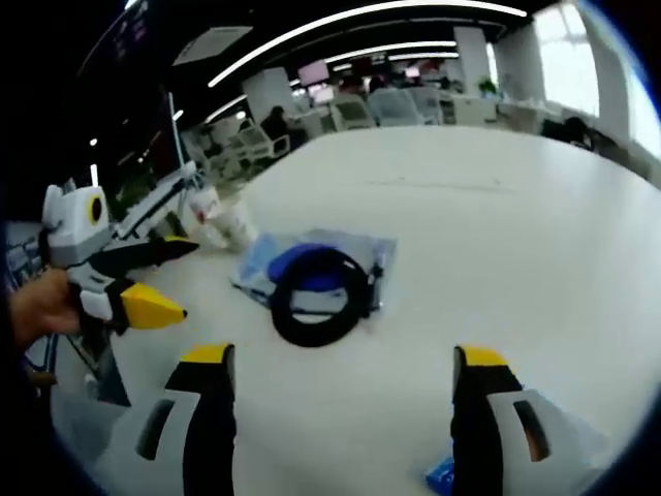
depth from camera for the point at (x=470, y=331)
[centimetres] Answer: 16.6 cm.
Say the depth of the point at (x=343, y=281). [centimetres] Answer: 24.0 cm.
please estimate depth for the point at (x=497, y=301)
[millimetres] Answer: 177 mm.
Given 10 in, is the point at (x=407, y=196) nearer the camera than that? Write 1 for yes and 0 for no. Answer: 0
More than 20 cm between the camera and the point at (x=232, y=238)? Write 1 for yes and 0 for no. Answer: 1
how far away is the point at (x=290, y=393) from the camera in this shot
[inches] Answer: 6.5 in.
